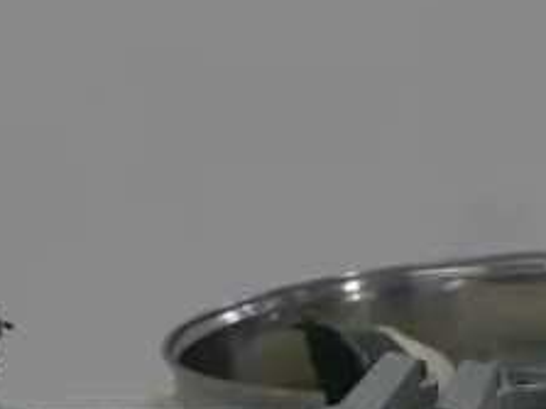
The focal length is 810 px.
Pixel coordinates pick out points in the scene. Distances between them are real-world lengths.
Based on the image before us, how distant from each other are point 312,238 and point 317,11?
0.676ft

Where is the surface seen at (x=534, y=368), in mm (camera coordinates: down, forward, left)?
(92, 506, -145)

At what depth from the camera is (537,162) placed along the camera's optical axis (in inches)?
31.98

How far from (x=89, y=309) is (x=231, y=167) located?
0.588ft

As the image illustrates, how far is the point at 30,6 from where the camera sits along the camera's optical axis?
66.4 centimetres

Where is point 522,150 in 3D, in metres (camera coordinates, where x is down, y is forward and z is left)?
(-0.052, 0.806, -0.225)

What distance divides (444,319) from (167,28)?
34.3 centimetres

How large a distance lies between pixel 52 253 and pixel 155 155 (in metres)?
0.126

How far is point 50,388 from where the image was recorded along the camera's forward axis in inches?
27.77

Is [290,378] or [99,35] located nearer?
[290,378]

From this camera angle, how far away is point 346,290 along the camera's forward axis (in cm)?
53.8

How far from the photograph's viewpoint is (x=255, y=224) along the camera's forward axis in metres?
0.744

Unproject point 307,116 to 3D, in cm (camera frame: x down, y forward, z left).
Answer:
(-8.0, 74.6, -2.8)

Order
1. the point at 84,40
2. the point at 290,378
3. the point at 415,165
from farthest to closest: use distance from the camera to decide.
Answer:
the point at 415,165
the point at 84,40
the point at 290,378

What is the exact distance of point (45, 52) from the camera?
672 millimetres

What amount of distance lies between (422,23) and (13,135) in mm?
386

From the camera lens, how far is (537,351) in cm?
51.3

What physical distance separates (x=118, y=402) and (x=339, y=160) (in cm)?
29.6

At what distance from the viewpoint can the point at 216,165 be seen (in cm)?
72.8

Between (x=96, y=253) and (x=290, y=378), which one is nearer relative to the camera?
(x=290, y=378)

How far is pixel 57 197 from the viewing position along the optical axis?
68.9 cm

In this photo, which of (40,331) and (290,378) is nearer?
(290,378)

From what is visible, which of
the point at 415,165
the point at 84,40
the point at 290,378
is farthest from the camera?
the point at 415,165
